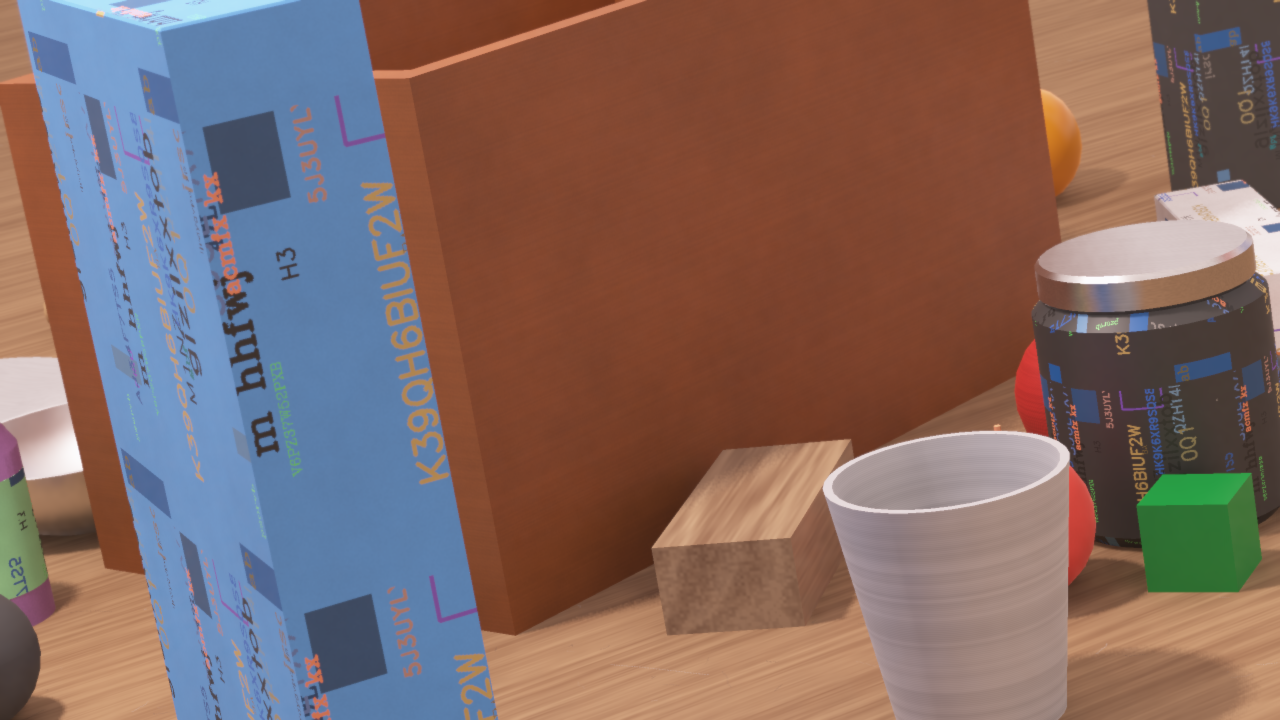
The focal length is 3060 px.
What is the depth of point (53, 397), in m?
1.634
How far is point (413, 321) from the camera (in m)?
0.839
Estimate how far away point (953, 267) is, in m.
1.368
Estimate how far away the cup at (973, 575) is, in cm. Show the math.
Physical size: about 7.0 cm
Edge pixels: (850, 575), (1067, 575)
Size in pixels = 1067 - 850 = 217 px
Depth = focal length * physical size / size in pixels = 3060 * 7.0 / 217 = 98.7 cm
